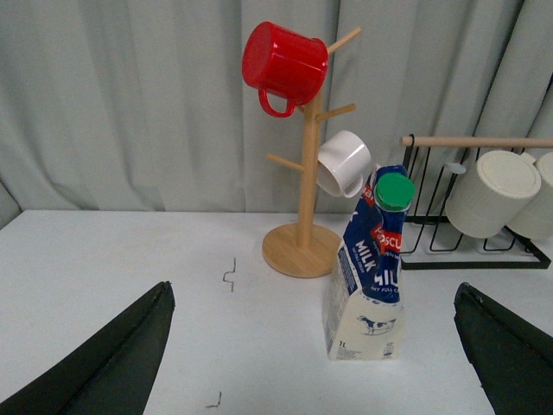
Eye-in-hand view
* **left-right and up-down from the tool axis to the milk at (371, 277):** Right by 8 cm, then down by 14 cm
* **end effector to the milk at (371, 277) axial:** 16 cm
